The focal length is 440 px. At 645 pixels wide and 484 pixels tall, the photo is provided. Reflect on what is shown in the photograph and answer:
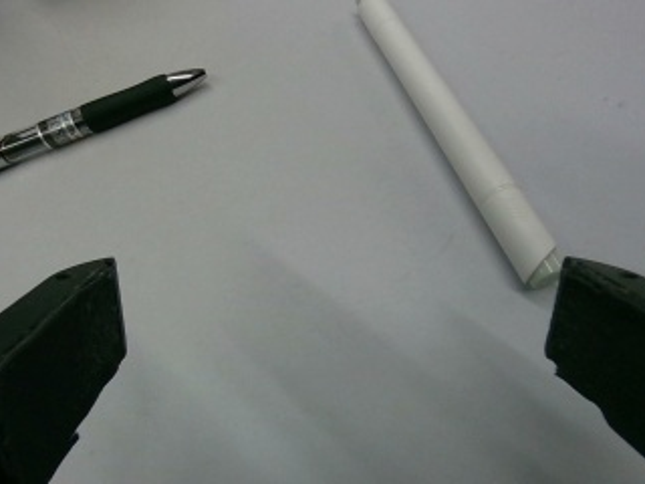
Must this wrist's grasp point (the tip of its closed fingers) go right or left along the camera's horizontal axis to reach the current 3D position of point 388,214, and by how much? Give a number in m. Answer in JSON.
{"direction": "right", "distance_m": 0.020}

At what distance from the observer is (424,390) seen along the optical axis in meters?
0.12

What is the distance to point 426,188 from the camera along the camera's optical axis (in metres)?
0.15

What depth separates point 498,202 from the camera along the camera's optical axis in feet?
0.43

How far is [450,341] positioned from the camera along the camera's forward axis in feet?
0.41

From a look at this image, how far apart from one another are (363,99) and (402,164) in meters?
0.04

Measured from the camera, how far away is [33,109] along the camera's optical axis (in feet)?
0.64

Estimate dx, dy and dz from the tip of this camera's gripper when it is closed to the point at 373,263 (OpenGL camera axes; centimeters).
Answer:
(1.5, 0.0, -2.6)

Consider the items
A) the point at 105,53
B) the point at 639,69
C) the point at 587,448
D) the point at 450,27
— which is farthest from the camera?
the point at 105,53

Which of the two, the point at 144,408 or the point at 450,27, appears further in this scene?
the point at 450,27

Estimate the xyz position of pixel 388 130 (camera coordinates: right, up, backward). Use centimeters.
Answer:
(2.4, 4.2, -16.4)

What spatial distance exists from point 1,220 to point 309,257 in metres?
0.12

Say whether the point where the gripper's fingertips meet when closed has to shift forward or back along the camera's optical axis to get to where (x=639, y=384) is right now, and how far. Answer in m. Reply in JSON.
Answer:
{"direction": "back", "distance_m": 0.039}

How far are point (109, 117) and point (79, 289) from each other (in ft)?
0.45

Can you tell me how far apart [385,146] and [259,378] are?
9.2 cm

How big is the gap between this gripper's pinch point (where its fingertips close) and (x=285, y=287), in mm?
29

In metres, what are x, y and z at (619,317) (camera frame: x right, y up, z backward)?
(0.049, -0.012, -0.075)

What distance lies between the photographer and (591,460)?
0.11 metres

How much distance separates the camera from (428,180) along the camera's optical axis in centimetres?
15.2

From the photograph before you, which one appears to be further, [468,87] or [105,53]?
[105,53]

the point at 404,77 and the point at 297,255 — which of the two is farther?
the point at 404,77

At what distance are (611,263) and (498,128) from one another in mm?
58

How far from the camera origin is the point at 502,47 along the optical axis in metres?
0.18

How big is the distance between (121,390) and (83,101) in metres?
0.14

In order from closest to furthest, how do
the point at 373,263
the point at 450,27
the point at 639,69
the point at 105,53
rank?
the point at 373,263
the point at 639,69
the point at 450,27
the point at 105,53

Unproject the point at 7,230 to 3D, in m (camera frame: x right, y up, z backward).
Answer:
(-0.122, 0.004, -0.161)

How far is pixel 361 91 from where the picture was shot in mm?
176
